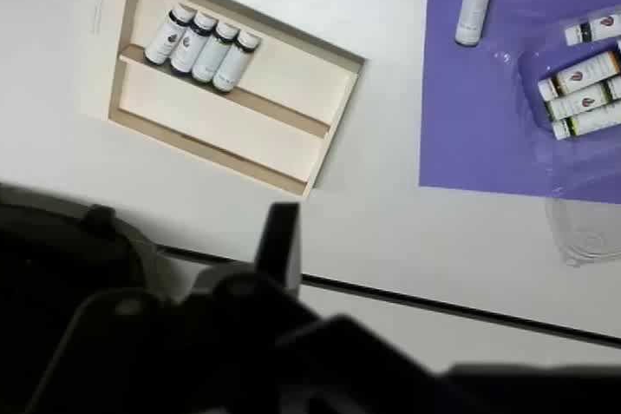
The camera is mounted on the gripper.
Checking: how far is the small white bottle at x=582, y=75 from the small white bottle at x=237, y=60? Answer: 13.9 inches
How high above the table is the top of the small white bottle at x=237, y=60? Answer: 0.9 inches
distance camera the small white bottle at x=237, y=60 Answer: 26.7 inches
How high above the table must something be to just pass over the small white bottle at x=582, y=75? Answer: 1.1 inches
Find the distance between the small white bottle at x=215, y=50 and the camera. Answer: 26.7 inches
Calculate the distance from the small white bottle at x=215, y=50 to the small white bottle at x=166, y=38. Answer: 2.1 inches
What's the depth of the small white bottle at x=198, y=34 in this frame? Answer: 26.5 inches
